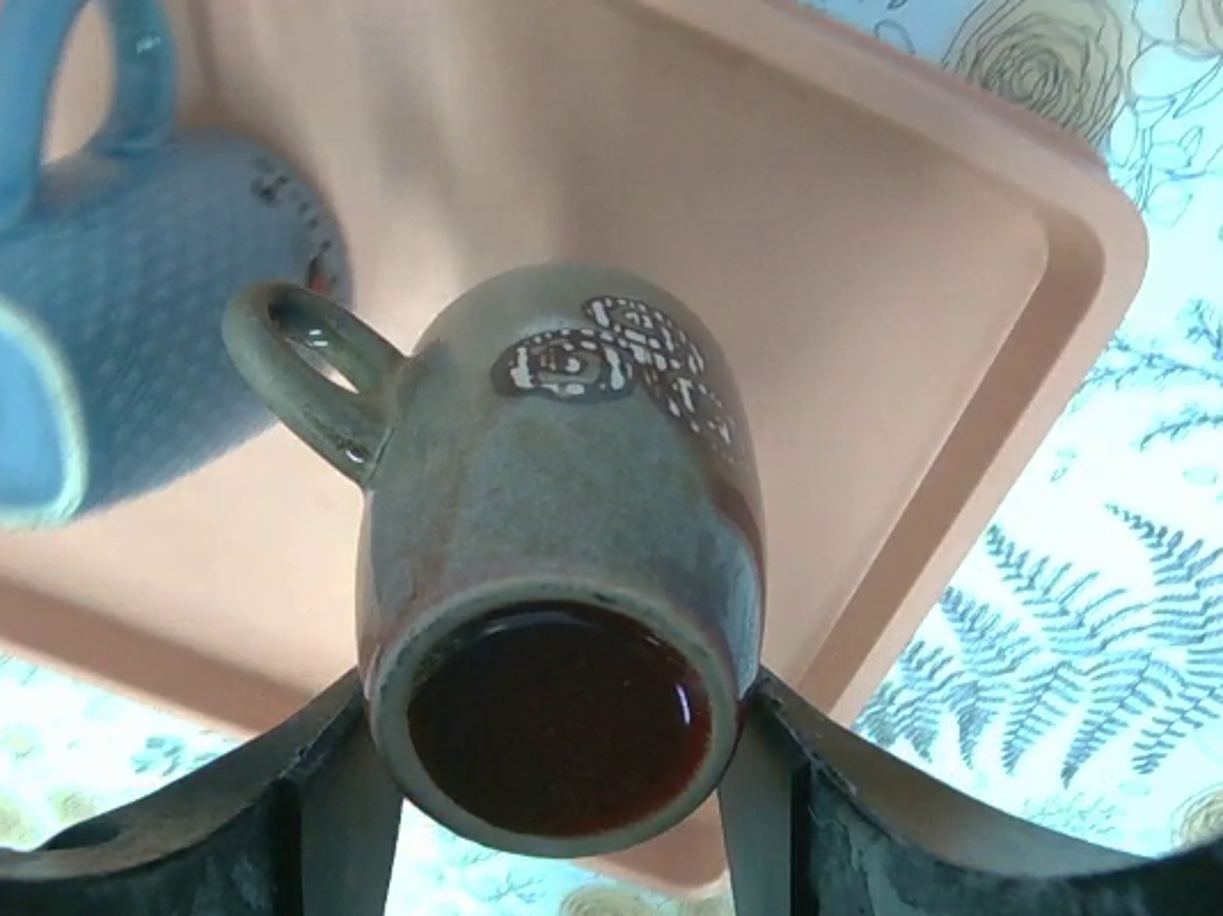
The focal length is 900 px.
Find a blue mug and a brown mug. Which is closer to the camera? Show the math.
Blue mug: at (79, 324), depth ≈ 14.2 cm
Brown mug: at (571, 491), depth ≈ 10.3 cm
Compare the depths: 10.3 < 14.2
Answer: brown mug
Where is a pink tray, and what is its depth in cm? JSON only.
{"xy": [509, 138], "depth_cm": 19.6}
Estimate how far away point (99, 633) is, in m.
0.275
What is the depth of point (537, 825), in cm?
11.3
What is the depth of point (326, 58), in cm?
19.3
